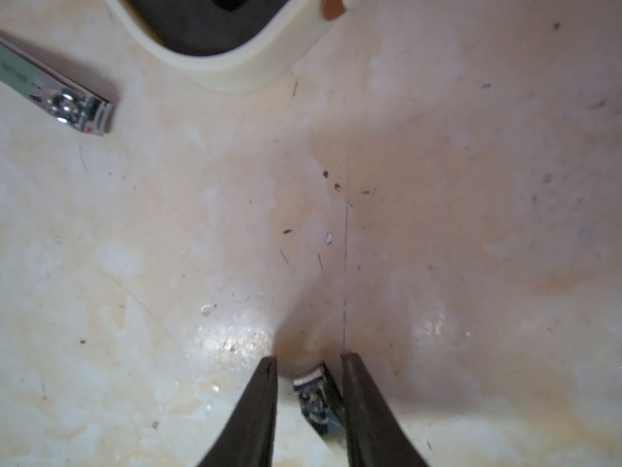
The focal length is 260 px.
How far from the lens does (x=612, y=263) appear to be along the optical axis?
8.7cm

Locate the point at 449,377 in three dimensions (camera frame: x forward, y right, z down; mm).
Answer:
(97, 50, 49)

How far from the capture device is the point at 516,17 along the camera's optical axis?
7.8 cm

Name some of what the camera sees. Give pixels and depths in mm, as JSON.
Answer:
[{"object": "small clipper", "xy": [315, 398], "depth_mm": 98}, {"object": "worktop", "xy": [497, 202], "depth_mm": 87}, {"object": "cream case", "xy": [214, 68], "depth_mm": 69}]

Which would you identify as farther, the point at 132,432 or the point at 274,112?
the point at 132,432

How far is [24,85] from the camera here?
3.42 inches

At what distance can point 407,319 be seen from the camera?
0.10 meters

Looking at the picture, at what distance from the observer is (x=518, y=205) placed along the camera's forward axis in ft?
0.28

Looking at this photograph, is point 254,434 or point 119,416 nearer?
point 254,434

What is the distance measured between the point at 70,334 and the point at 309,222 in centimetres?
11.0

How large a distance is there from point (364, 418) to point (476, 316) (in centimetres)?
5.2

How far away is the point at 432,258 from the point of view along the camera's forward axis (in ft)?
0.30

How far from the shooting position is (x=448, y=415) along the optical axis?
0.326 ft

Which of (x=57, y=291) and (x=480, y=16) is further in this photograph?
(x=57, y=291)

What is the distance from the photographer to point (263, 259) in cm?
9.6

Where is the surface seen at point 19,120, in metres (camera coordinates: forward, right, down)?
(0.094, -0.110, -0.040)

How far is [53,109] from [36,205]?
0.126ft

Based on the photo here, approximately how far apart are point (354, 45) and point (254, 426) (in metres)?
0.11
